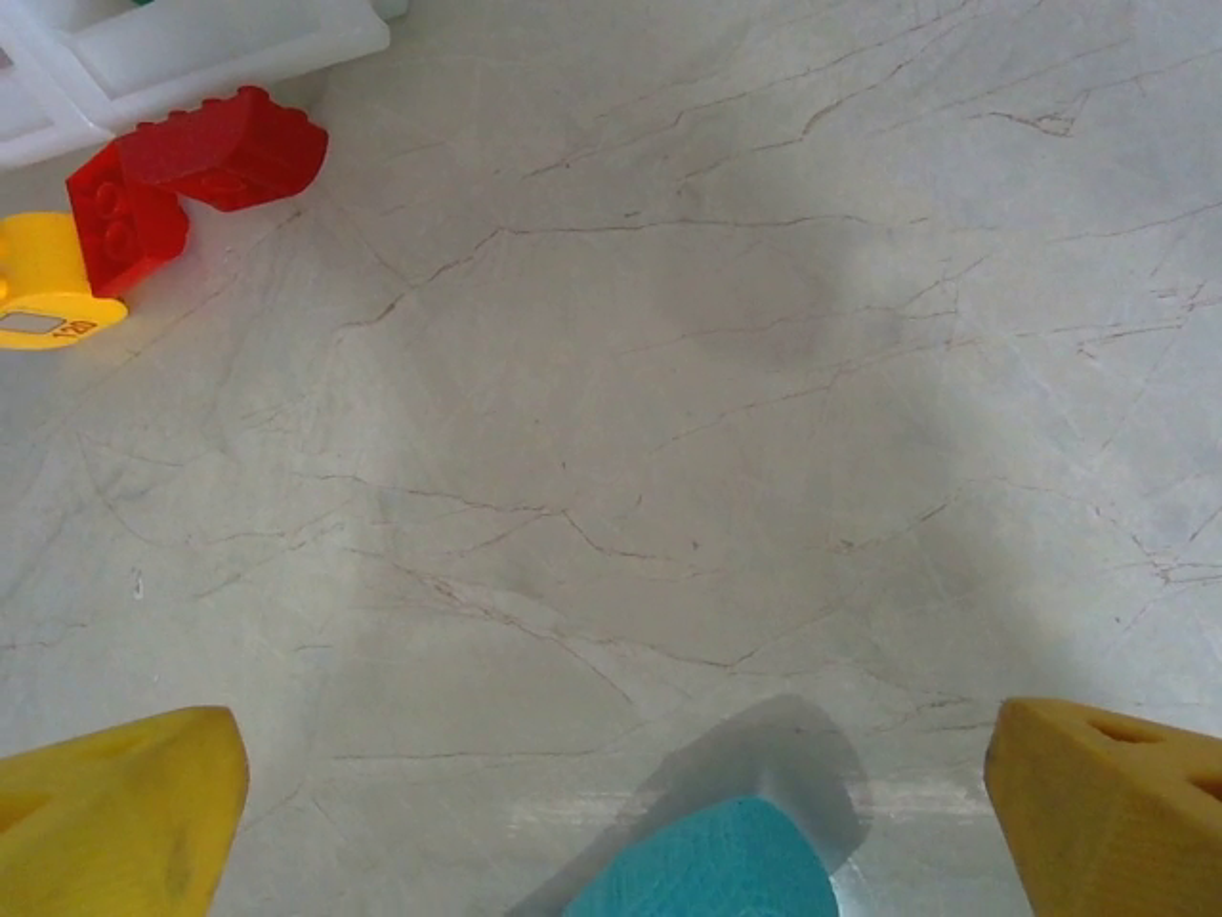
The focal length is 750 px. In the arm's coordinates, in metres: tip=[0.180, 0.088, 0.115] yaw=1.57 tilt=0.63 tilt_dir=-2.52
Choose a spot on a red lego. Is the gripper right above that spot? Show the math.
Red lego: pixel (243, 151)
Spot straight below the gripper: (777, 611)
Offset right in the picture ≈ -0.156 m
Offset up in the picture ≈ 0.139 m
Picture right, in the arm's axes = (cos(yaw), sin(yaw)) = (cos(1.57), sin(1.57)) = (0.001, 1.000)
Picture up, in the arm's axes = (-sin(yaw), cos(yaw)) = (-1.000, 0.001)
Move = offset right × picture right + offset up × picture up = -0.156 × (0.001, 1.000) + 0.139 × (-1.000, 0.001) = (-0.139, -0.156) m
New position = tip + move = (0.180, 0.088) + (-0.139, -0.156) = (0.041, -0.068) m
Length of the move = √((-0.139)² + (-0.156)²) = 0.209 m
Lined up (within 0.02 m)? 0.209 ≥ 0.02, so no
